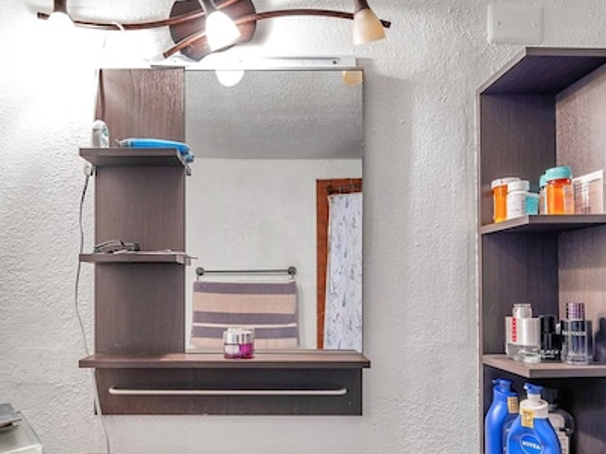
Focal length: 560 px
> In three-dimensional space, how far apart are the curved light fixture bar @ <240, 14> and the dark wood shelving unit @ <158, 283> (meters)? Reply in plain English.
Measured in 3D, the distance from the curved light fixture bar @ <240, 14> to the dark wood shelving unit @ <158, 283> is 0.520 meters.
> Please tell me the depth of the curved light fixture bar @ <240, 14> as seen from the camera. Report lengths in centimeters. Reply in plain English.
The curved light fixture bar @ <240, 14> appears at a camera distance of 103.9 centimeters.
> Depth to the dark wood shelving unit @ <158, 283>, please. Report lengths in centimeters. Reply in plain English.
In camera coordinates, the dark wood shelving unit @ <158, 283> has a depth of 105.9 centimeters.
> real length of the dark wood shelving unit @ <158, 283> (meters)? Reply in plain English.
Taking its longest dimension, the dark wood shelving unit @ <158, 283> measures about 0.689 meters.
